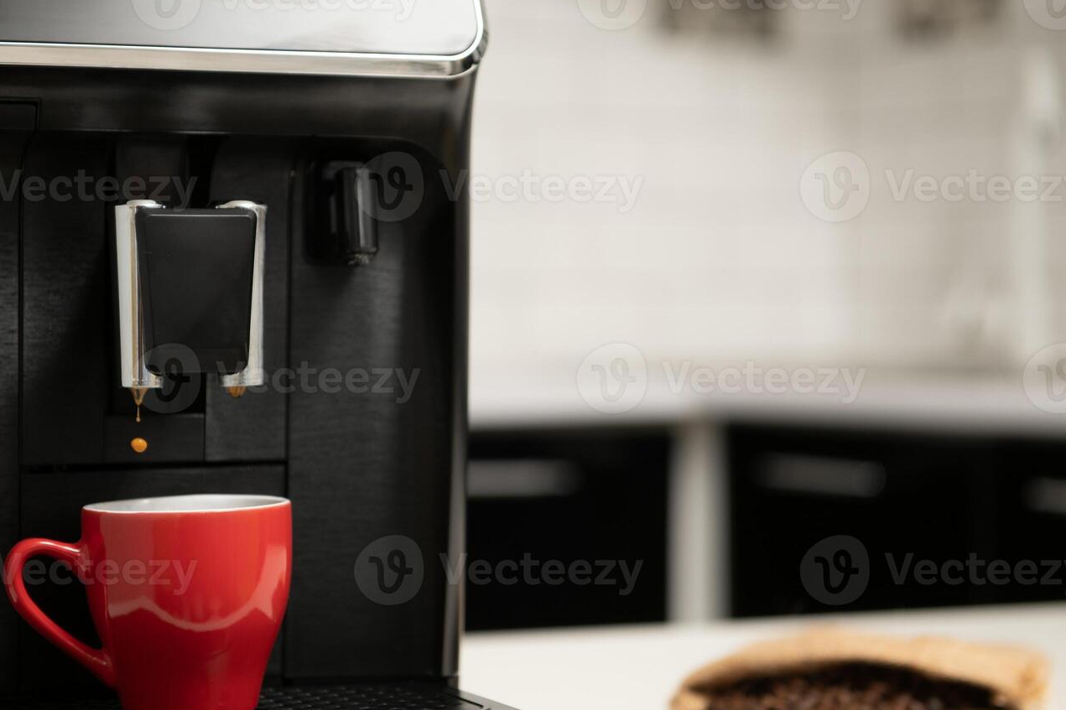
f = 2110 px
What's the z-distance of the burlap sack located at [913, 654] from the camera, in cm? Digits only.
90.7
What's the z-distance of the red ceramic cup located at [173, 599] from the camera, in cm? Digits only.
75.6
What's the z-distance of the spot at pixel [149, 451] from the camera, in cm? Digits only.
82.6
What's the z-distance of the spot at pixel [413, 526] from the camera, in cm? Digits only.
85.3
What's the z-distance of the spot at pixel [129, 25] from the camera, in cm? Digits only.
77.2
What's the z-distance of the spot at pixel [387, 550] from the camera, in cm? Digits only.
85.1
